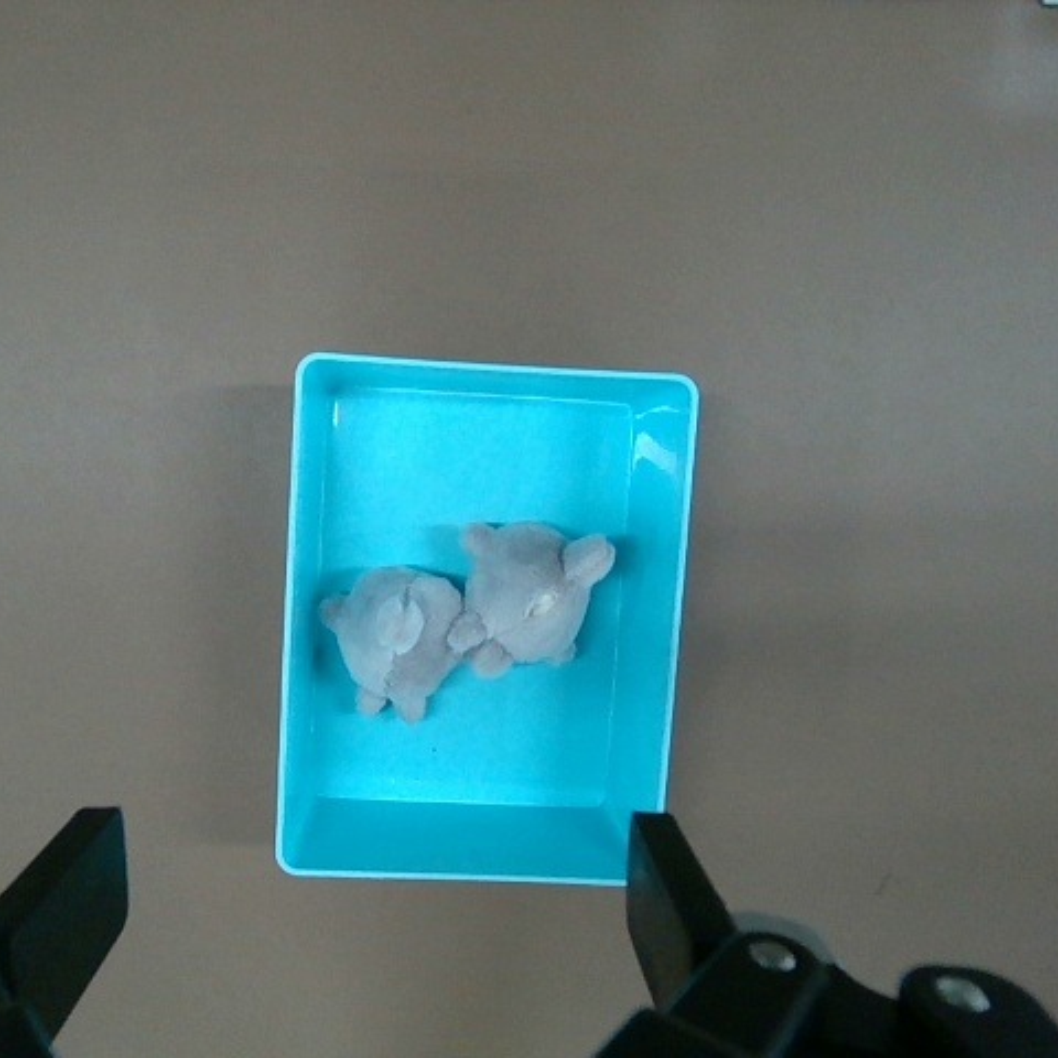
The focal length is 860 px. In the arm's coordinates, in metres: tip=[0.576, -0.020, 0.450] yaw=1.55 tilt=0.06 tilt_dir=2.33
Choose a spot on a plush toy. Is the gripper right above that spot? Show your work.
Plush toy: at (534, 578)
Spot straight below the gripper: (391, 612)
Offset right in the image: about 0.092 m
Offset up in the image: about 0.017 m
Image right, in the arm's axes = (cos(yaw), sin(yaw)) = (cos(1.55), sin(1.55)) = (0.021, 1.000)
Image up, in the arm's axes = (-sin(yaw), cos(yaw)) = (-1.000, 0.021)
Move = offset right * image right + offset up * image up = 0.092 * (0.021, 1.000) + 0.017 * (-1.000, 0.021) = (-0.015, 0.092) m
New position = tip + move = (0.576, -0.020) + (-0.015, 0.092) = (0.561, 0.072) m
Distance to move = sqrt((-0.015)^2 + 0.092^2) = 0.093 m
Lined up (within 0.02 m)? 0.093 >= 0.02, so no
